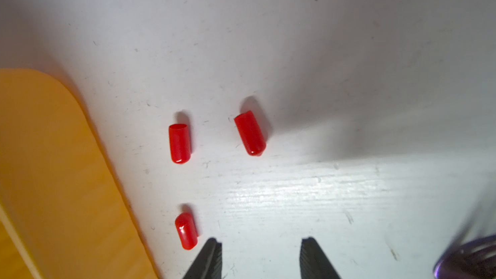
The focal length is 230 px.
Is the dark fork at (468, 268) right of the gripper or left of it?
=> Right
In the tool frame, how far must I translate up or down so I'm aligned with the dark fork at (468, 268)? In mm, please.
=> 26mm down
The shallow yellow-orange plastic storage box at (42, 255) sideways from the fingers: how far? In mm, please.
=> 113mm to the left
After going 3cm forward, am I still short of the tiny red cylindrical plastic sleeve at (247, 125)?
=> Yes
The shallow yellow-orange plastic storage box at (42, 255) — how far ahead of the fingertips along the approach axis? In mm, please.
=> Approx. 12mm
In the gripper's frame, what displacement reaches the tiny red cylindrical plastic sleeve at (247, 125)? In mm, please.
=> 7mm to the left, 30mm up, 48mm forward
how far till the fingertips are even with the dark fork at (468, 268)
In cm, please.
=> Approx. 1.0cm
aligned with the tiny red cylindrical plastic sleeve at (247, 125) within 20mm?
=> No
